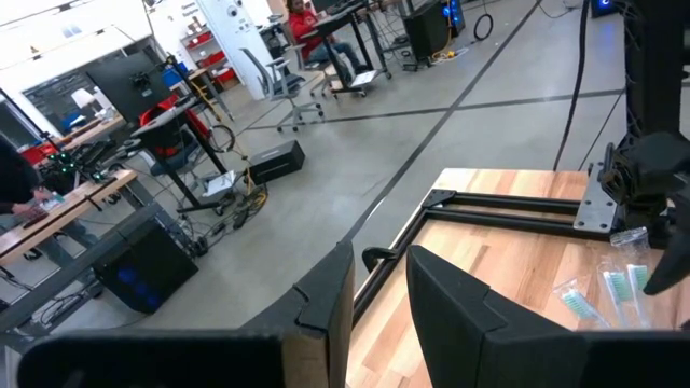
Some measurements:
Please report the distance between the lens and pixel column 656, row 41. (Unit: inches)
14.5 in
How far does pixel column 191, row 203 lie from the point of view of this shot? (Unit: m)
3.344 m
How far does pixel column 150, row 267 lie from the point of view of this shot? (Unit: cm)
247.2 cm
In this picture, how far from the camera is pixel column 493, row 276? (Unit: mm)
587 mm
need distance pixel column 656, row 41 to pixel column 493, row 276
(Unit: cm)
38.0 cm
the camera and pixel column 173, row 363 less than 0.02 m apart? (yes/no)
no
